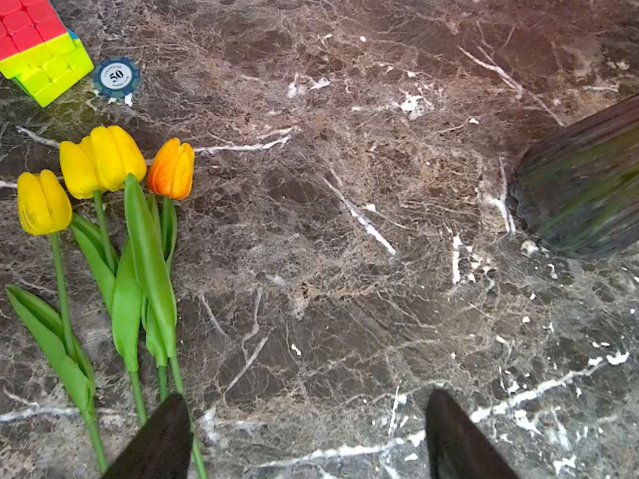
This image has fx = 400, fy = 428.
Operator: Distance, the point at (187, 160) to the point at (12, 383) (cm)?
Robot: Close to 18.2 cm.
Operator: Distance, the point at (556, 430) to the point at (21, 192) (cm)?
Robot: Close to 42.5 cm.
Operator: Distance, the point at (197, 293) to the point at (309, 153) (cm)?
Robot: Close to 14.6 cm.
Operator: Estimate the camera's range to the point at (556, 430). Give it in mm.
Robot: About 327 mm from the camera.
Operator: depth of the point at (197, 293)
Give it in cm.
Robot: Roughly 30.9 cm.
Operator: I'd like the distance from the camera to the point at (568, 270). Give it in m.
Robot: It's about 0.365 m away.
